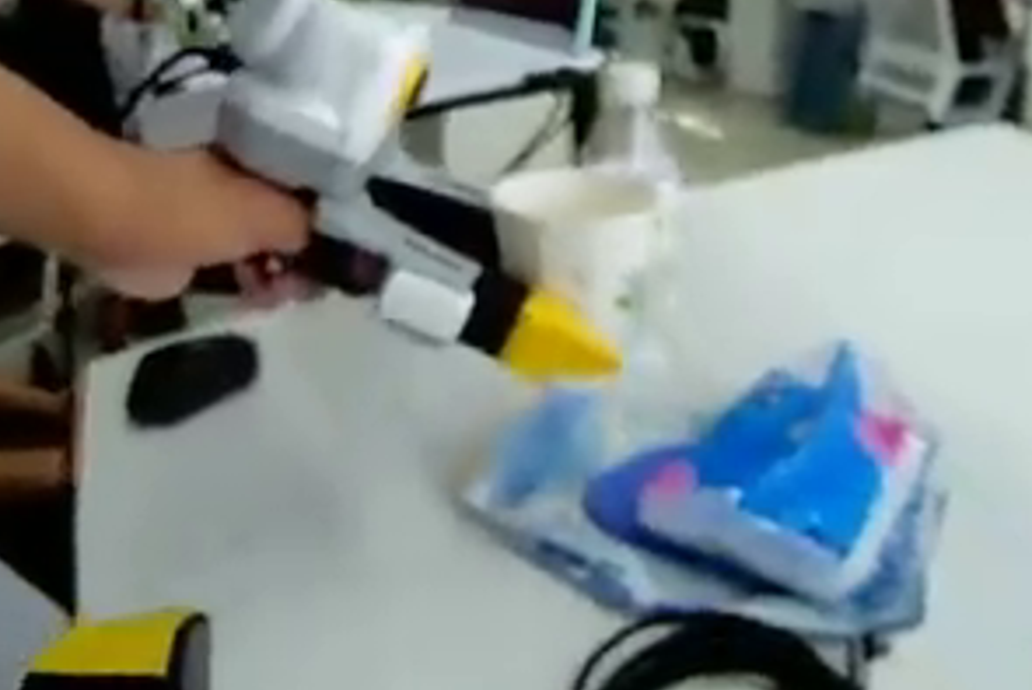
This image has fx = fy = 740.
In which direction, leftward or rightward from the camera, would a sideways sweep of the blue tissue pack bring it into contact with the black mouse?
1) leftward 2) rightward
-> 1
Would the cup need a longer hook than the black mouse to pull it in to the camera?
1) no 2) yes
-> 1
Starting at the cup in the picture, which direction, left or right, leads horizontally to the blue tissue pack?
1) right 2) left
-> 1
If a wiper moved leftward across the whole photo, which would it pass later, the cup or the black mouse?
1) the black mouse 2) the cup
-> 1
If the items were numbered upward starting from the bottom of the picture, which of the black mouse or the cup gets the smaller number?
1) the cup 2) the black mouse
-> 2
